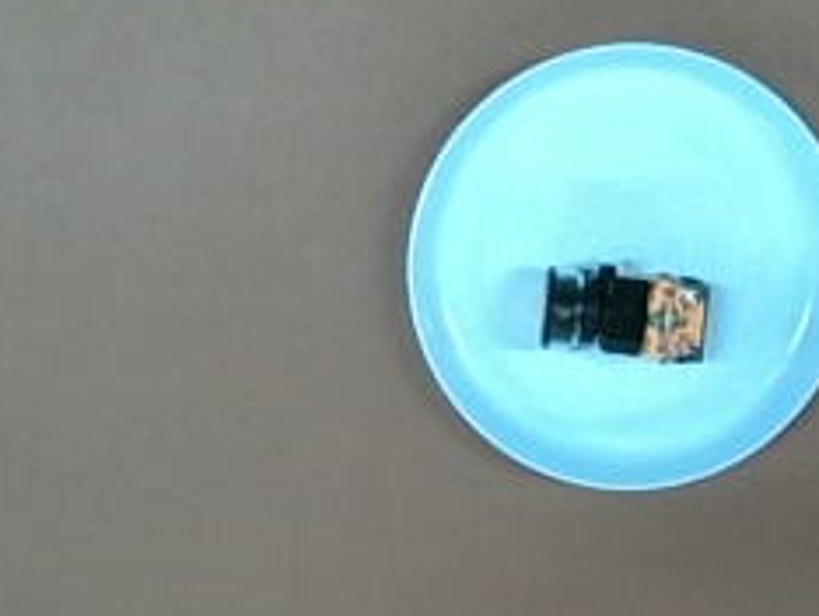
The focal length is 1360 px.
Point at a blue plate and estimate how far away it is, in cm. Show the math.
Location: (631, 155)
Endpoints: (630, 43), (630, 488)
Apparent size = 488 − 43 = 445 px
Actual size ≈ 18.7 cm
Distance = focal length × actual size ÷ apparent size = 1360 × 18.7 ÷ 445 = 57.2 cm
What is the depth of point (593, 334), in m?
0.557
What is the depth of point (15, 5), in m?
0.563
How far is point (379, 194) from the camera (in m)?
0.578
